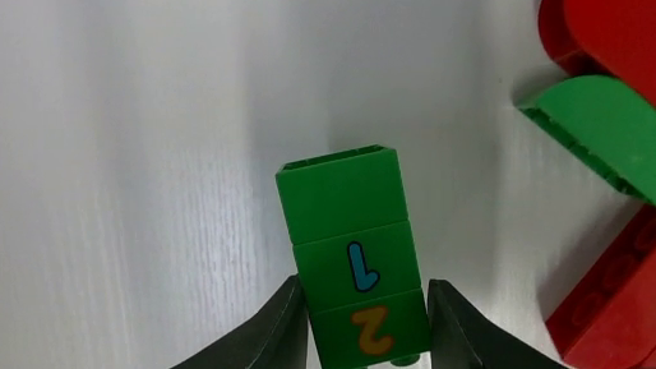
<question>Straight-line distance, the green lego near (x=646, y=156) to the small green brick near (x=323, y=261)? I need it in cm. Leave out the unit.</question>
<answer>9.4</answer>
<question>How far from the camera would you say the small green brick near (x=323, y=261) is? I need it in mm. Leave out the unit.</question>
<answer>131</answer>
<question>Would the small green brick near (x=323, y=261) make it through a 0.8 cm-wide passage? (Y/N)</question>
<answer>N</answer>
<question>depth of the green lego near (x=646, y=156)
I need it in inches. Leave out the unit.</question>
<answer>5.5</answer>
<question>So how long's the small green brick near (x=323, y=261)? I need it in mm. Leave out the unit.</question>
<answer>31</answer>
